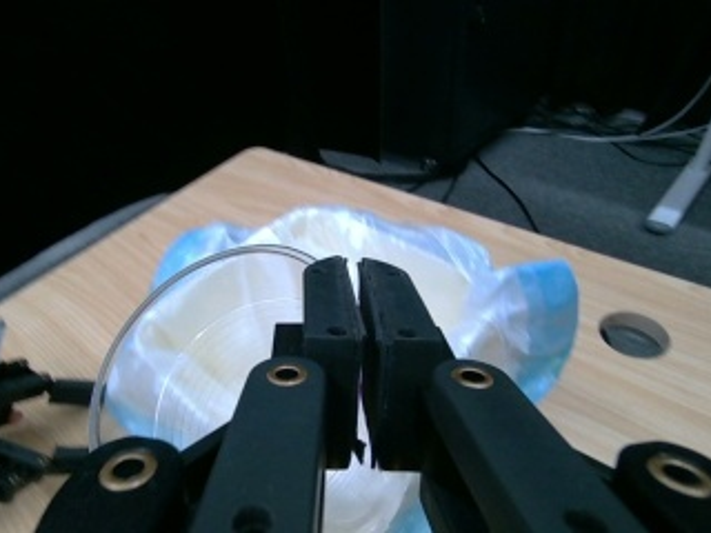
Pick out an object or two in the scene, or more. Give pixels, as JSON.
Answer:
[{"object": "clear round lid", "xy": [174, 334]}]

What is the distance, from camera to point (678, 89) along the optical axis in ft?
5.754

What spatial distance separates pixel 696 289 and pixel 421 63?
129.3 cm

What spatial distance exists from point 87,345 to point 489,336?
39.2 centimetres

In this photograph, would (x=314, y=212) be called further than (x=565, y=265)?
Yes

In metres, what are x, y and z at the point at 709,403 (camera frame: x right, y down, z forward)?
(0.248, 0.096, 0.363)

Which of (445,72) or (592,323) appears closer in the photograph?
(592,323)

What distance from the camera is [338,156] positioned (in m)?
1.847

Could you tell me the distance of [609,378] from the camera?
0.383 meters

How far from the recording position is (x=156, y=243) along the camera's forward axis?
22.36 inches

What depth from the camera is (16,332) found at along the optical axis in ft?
1.556

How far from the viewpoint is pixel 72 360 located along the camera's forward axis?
1.441 feet

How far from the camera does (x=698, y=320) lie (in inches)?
16.49

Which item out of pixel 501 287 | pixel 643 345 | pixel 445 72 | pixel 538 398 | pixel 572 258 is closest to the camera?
pixel 501 287

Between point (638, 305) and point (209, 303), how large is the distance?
36.0 centimetres

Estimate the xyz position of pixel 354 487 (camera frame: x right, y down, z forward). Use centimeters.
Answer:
(-0.1, 8.7, 19.1)

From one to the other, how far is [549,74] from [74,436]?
87.61 inches

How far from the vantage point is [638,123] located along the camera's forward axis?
1.986 m
